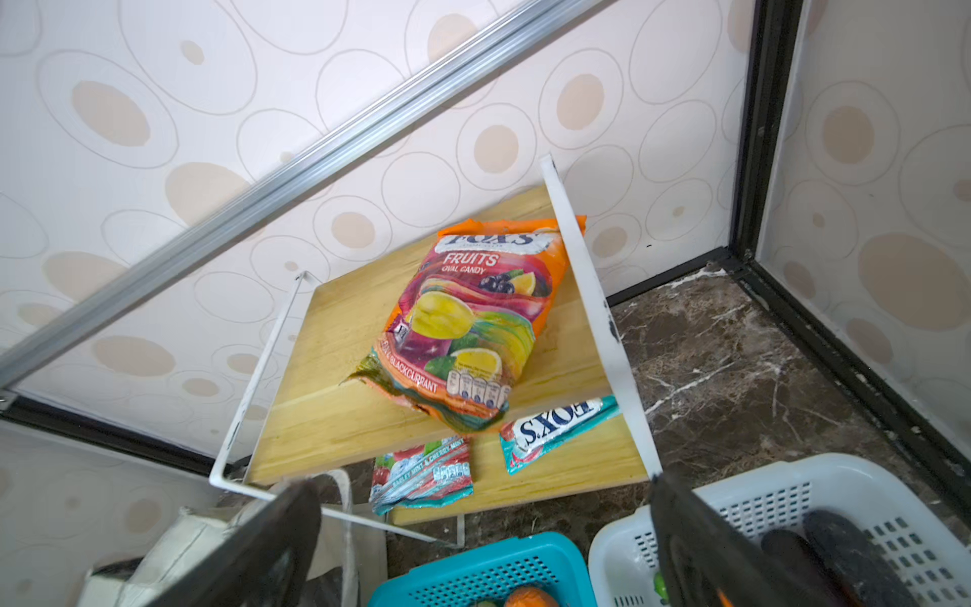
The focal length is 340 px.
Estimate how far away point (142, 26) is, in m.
0.303
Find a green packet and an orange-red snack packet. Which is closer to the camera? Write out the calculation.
Green packet: pixel (534, 435), depth ≈ 34.1 cm
Orange-red snack packet: pixel (467, 321), depth ≈ 20.3 cm
Comparison: 20.3 < 34.1
Closer: orange-red snack packet
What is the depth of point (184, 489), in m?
0.757
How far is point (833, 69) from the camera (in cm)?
35.0
